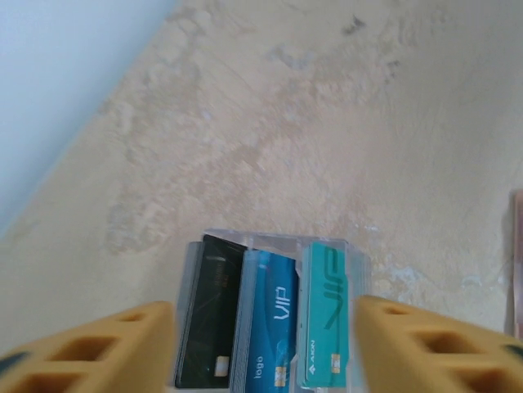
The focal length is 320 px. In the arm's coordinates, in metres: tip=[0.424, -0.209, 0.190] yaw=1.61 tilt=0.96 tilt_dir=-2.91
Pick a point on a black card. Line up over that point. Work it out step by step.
Black card: at (207, 337)
Where the gripper would land: (309, 336)
Gap right in the picture ≈ -0.060 m
Gap up in the picture ≈ -0.001 m
Picture right, in the arm's axes = (cos(yaw), sin(yaw)) = (cos(1.61), sin(1.61)) = (-0.039, 0.999)
Picture up, in the arm's axes = (-sin(yaw), cos(yaw)) = (-0.999, -0.039)
Move = gap right · picture right + gap up · picture up = -0.060 · (-0.039, 0.999) + (-0.001) · (-0.999, -0.039) = (0.003, -0.060) m
Target = tip + move = (0.424, -0.209) + (0.003, -0.060) = (0.427, -0.269) m
Distance to move = √(0.003² + (-0.060)²) = 0.060 m
Lined up to begin with (within 0.02 m)? 0.060 ≥ 0.02, so no
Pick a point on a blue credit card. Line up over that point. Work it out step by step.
Blue credit card: at (274, 313)
Where the gripper would land: (309, 336)
Gap right in the picture ≈ -0.020 m
Gap up in the picture ≈ 0.015 m
Picture right, in the arm's axes = (cos(yaw), sin(yaw)) = (cos(1.61), sin(1.61)) = (-0.039, 0.999)
Picture up, in the arm's axes = (-sin(yaw), cos(yaw)) = (-0.999, -0.039)
Move = gap right · picture right + gap up · picture up = -0.020 · (-0.039, 0.999) + 0.015 · (-0.999, -0.039) = (-0.014, -0.021) m
Target = tip + move = (0.424, -0.209) + (-0.014, -0.021) = (0.410, -0.230) m
Distance to move = √((-0.014)² + (-0.021)²) = 0.025 m
Lined up to begin with (within 0.02 m)? 0.025 ≥ 0.02, so no
